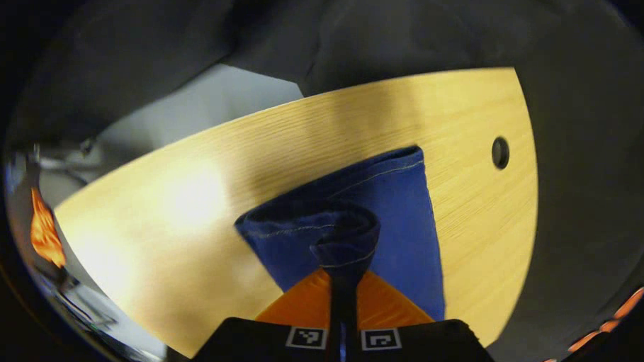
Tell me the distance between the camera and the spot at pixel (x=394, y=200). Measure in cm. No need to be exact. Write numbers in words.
twenty-four centimetres
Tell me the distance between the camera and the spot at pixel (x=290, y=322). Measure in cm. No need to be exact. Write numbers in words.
eight centimetres
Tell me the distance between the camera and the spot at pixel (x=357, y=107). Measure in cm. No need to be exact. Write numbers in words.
twenty-two centimetres
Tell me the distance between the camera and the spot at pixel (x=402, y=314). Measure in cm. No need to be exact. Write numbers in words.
eight centimetres
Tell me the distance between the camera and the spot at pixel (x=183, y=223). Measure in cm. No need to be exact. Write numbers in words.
twenty centimetres
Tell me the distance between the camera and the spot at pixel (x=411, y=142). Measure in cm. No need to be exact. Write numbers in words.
twenty-five centimetres
